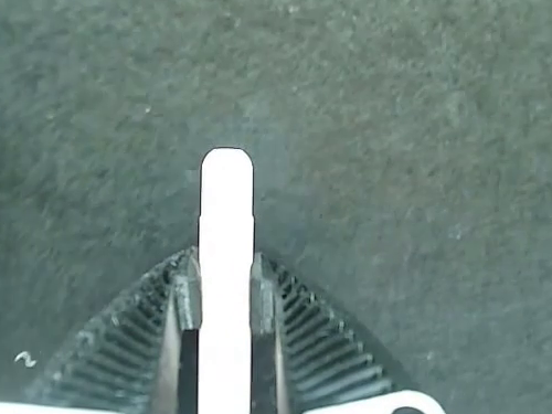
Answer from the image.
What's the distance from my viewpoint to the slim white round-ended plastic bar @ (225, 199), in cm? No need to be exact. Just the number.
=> 12
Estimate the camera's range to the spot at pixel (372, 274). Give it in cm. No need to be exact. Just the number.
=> 14
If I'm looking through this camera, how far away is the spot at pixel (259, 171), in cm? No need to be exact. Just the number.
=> 13
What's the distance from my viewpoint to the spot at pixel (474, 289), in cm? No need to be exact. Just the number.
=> 14
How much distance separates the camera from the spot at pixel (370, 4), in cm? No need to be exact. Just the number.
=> 12
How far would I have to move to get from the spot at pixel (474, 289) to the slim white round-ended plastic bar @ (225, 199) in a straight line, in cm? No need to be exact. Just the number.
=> 7
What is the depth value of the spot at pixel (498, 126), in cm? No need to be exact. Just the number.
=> 13
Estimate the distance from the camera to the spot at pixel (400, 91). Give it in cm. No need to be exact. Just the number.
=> 12
